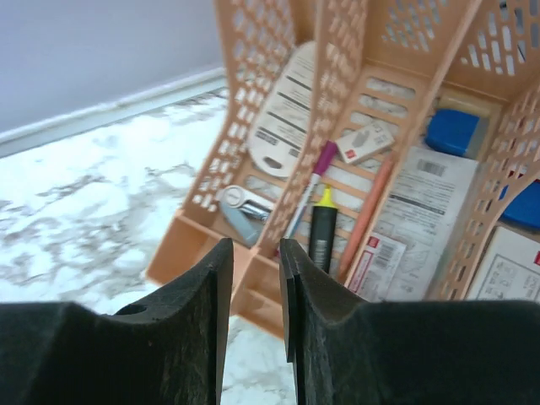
Query: Quick check: is the yellow cap at (325,202) more than 100mm away from the fingertips on the gripper, as the crow flies?
[a] No
[b] Yes
Result: b
Query: To reach the orange slotted plastic organizer at (467,50), which way would the yellow cap at (325,202) need to slide across the image, right or left?
[a] right
[b] left
Result: a
Query: Choose down or up: on screen, which way is the yellow cap at (325,202) from the orange slotted plastic organizer at (467,50)?
[a] up
[b] down
Result: b
Query: Does pushing the gripper 100mm ahead make its fingertips undershoot the orange slotted plastic organizer at (467,50)?
[a] No
[b] Yes
Result: b
